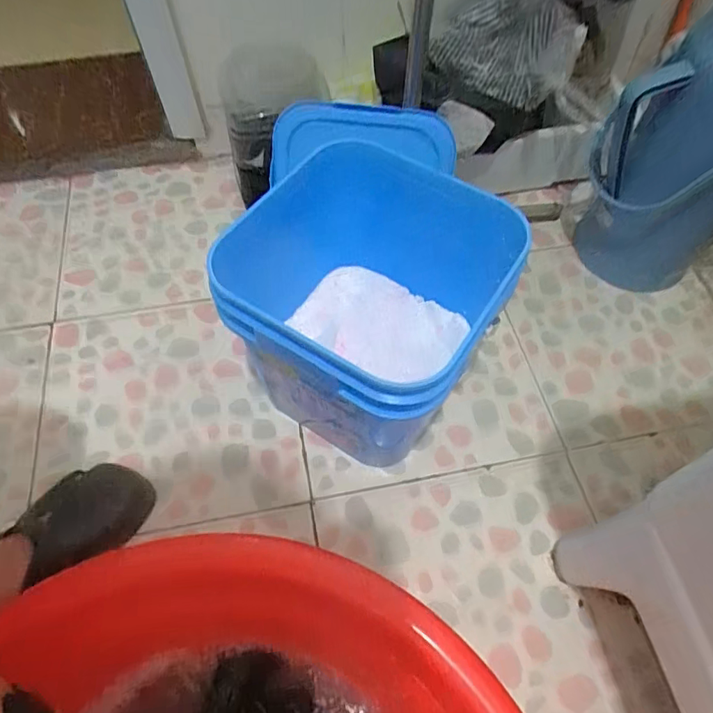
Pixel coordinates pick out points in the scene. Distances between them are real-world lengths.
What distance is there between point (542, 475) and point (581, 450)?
6.5cm

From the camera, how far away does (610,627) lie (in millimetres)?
504

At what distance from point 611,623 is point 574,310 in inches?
15.72

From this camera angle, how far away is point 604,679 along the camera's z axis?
480 millimetres

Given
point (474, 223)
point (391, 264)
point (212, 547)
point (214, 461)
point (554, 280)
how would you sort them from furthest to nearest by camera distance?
point (554, 280) > point (391, 264) > point (214, 461) > point (474, 223) > point (212, 547)

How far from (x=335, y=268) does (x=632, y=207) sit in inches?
15.10

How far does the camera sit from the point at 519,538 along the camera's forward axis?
0.54 metres

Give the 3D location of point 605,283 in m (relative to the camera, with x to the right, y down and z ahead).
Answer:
(0.366, -0.108, 0.744)

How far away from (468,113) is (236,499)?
21.72 inches

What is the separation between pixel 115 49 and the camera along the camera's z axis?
38.18 inches

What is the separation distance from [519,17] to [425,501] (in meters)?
0.61

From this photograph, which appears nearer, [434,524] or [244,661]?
[244,661]

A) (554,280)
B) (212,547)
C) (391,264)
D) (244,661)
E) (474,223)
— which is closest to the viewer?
(212,547)

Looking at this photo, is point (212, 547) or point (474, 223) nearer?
point (212, 547)

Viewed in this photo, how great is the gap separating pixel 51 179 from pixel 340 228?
0.58 metres

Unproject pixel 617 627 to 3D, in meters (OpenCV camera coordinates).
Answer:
(0.261, 0.270, 0.505)

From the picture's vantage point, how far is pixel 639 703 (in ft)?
1.55

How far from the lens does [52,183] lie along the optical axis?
0.86 m

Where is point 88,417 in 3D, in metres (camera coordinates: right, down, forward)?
(-0.329, 0.075, 0.621)

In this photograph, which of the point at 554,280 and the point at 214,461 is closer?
the point at 214,461

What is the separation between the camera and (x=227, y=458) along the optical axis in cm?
59.1

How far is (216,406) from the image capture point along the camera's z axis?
2.071 ft

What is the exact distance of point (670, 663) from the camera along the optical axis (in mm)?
395
